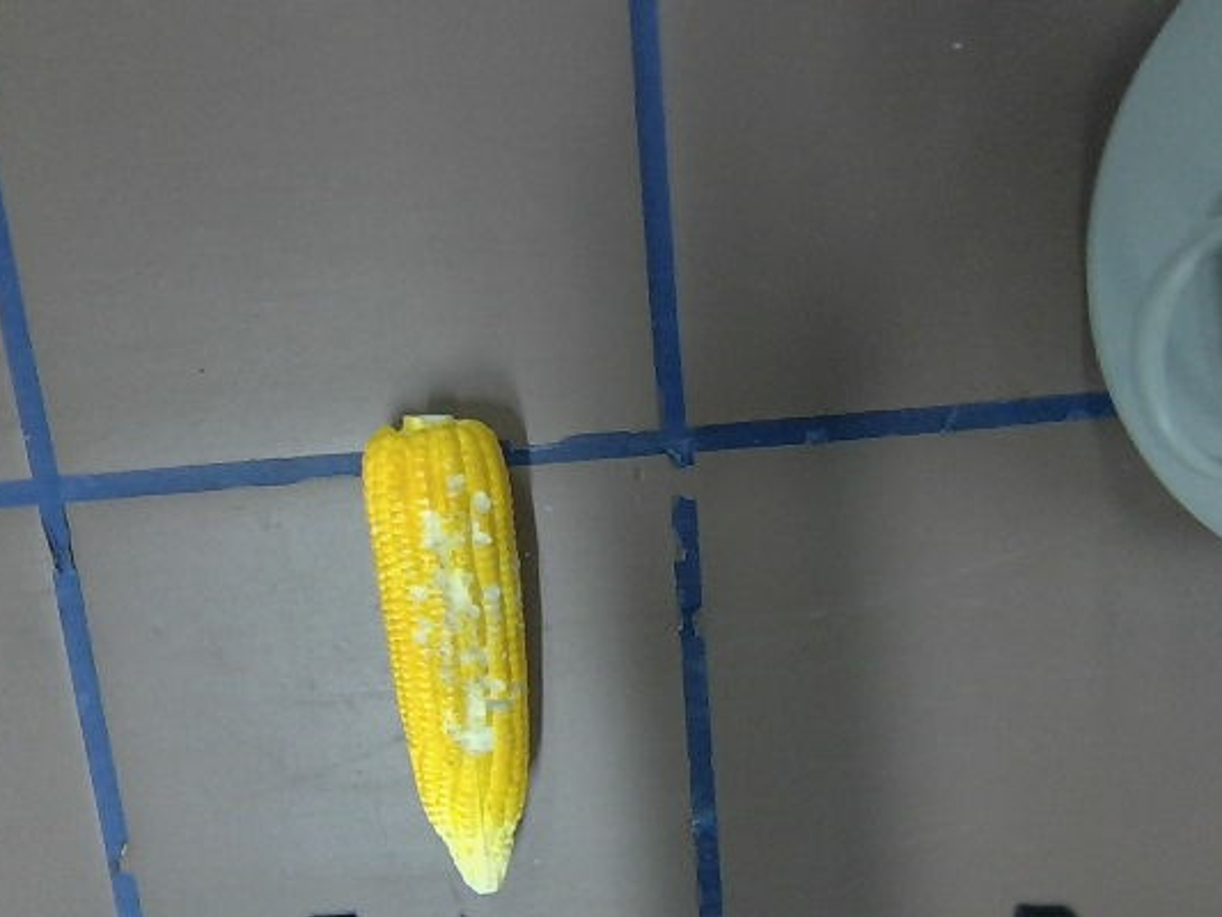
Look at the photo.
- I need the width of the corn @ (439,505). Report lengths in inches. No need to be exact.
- 2 in
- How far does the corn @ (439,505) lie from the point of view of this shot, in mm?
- 361 mm
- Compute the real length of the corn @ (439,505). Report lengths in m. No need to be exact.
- 0.18 m
